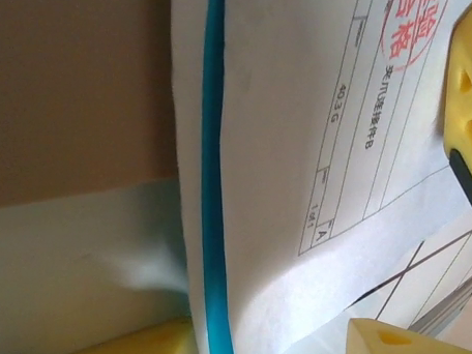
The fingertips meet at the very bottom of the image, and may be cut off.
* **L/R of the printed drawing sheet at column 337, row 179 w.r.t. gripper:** right
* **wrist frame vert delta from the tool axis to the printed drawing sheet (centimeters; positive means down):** -3
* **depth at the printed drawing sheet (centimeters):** 10
